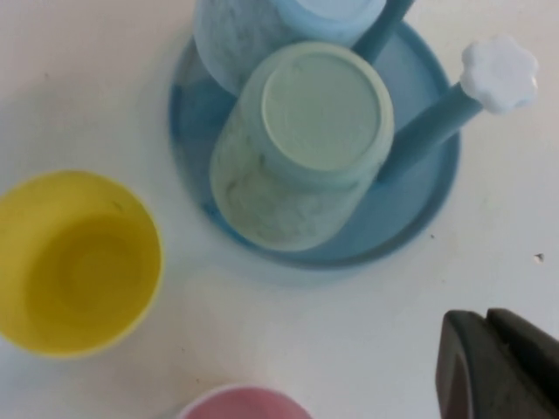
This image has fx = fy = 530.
distance camera to the stand at (415, 205) = 0.35 m
3D dist the cup at (301, 148) to the stand at (415, 205) = 0.17 m
point (450, 23) z distance from camera = 0.39 m
est. distance point (195, 173) to point (380, 257) = 0.13 m
depth of the cup at (301, 148) = 0.20 m
point (195, 173) distance to camera = 0.33 m
point (357, 59) camera distance = 0.21 m
